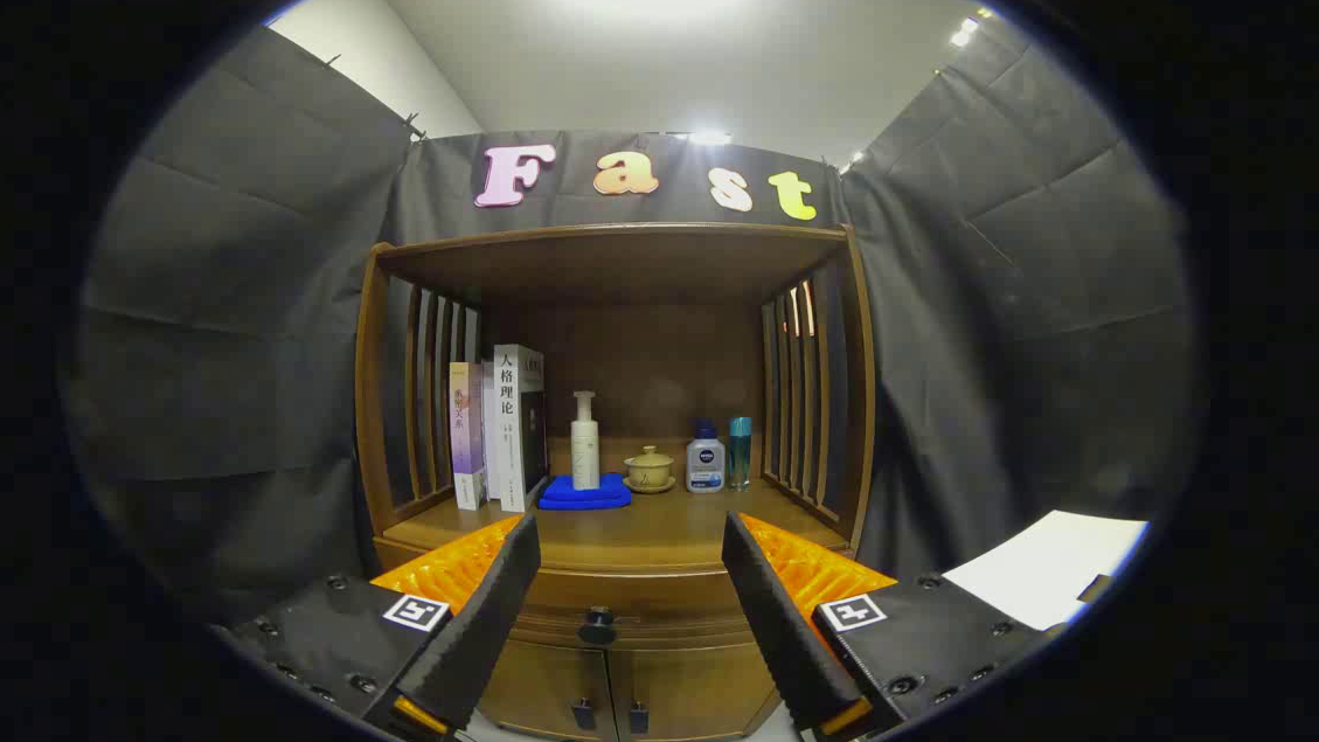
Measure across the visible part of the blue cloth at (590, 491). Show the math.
Actual size ≈ 12.3 cm
Edges: (541, 495), (628, 489)
Size in the image = √((628 − 541)² + (495 − 489)²) = 87 px
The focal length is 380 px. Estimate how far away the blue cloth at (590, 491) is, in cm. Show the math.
Depth = focal length × actual size ÷ size in the image = 380 × 12.3 ÷ 87 = 53.7 cm
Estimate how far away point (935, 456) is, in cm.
77.0
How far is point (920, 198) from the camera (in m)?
0.980
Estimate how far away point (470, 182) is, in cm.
111.5
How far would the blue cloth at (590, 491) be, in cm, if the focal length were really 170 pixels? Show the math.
Depth = focal length × actual size ÷ size in the image = 170 × 12.3 ÷ 87 = 24.0 cm
